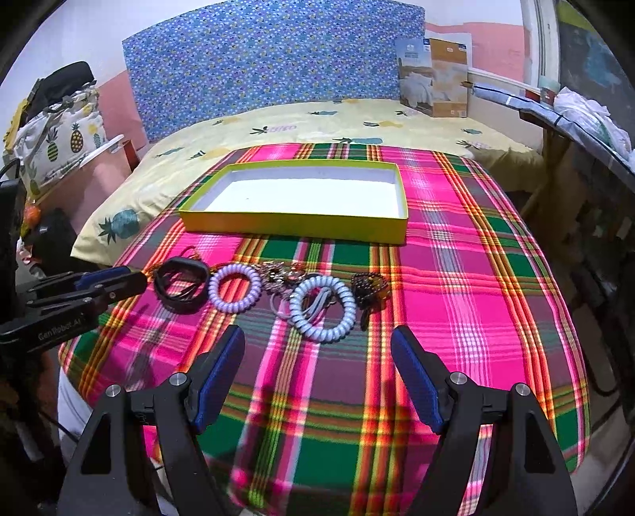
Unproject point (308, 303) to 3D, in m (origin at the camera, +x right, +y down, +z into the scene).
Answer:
(-0.006, 0.030, 0.200)

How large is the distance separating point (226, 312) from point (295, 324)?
68 mm

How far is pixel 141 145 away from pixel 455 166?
1690mm

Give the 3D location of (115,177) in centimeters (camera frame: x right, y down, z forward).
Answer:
(-95.4, -42.3, 80.9)

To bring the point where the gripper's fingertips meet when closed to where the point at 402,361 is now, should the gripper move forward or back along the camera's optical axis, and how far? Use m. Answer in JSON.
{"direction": "back", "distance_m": 0.032}

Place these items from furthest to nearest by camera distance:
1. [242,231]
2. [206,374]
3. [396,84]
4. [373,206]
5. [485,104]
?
[396,84] > [485,104] > [373,206] > [242,231] > [206,374]

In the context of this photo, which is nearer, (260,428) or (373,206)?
(260,428)

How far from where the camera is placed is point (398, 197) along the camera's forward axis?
11.69 inches

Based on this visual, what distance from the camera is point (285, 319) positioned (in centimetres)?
19.6

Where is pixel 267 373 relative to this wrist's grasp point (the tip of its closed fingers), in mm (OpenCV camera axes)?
(-36, 41, 33)

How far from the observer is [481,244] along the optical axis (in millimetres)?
242

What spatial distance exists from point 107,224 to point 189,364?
0.691 m

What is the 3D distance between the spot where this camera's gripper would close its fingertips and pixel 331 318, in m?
0.066

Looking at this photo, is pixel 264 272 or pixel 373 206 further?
pixel 373 206

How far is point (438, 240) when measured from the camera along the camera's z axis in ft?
0.825

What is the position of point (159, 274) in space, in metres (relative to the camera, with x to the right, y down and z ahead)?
(-0.162, 0.008, 0.217)

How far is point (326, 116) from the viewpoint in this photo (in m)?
1.063

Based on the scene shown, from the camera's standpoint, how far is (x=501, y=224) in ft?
0.872

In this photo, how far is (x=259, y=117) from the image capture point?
1126 mm

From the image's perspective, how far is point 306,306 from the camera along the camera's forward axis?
0.649ft

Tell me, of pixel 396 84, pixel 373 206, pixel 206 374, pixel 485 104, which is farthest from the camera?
pixel 396 84

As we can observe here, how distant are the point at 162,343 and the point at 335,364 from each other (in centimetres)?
15.2

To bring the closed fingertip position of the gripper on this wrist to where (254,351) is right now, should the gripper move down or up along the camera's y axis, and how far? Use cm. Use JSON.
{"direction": "down", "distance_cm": 2.8}

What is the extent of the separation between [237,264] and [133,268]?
16.3cm

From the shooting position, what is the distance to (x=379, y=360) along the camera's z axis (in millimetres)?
163

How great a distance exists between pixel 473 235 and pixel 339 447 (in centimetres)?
26.7

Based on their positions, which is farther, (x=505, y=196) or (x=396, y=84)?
(x=396, y=84)
